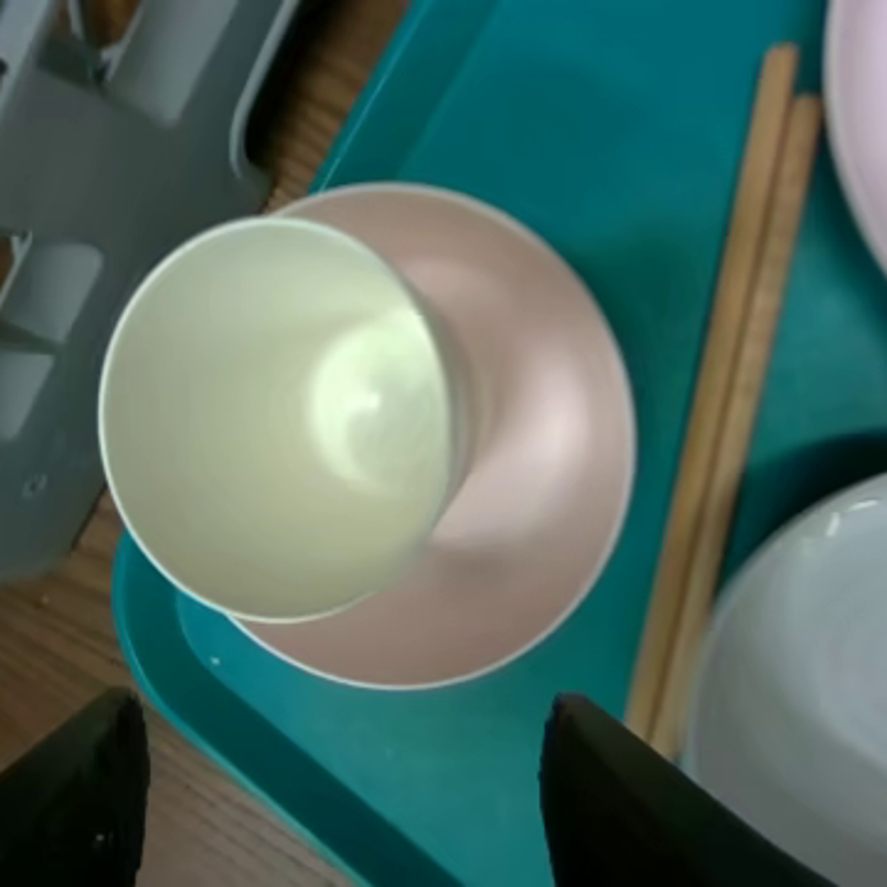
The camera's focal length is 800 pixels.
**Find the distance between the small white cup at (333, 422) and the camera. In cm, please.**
20.4

